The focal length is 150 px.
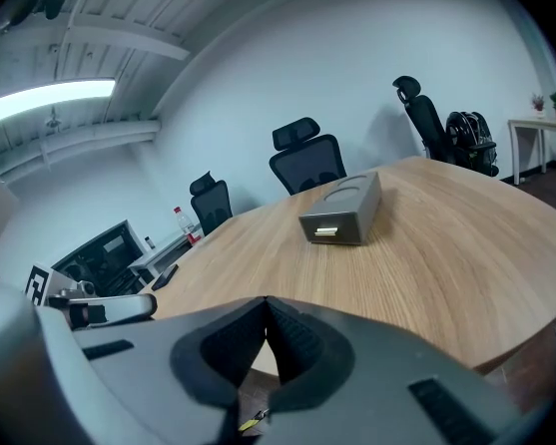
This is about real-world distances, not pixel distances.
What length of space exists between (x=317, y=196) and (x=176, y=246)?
1.63 metres

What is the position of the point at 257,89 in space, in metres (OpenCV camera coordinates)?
(-0.194, -1.395, 1.267)

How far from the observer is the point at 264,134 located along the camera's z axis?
1.48 m

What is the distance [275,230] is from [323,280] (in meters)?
0.29

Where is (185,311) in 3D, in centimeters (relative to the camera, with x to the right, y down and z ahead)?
(-20.1, 19.8, 26.7)

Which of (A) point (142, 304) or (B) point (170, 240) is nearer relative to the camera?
(A) point (142, 304)

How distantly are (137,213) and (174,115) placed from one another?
1.62 m

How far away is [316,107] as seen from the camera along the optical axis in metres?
1.23

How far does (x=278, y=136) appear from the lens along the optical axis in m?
1.01

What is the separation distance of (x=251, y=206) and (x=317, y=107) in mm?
1333

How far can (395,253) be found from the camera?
194 millimetres

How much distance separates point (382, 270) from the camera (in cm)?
18.2

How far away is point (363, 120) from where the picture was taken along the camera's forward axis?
45.47 inches

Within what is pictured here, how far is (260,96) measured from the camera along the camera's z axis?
4.262 ft

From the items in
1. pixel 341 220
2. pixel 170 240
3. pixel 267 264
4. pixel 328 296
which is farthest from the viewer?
pixel 170 240

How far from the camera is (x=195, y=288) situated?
0.34 metres

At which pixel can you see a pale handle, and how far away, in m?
(326, 233), 0.267 m

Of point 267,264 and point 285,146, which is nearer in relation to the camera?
point 267,264
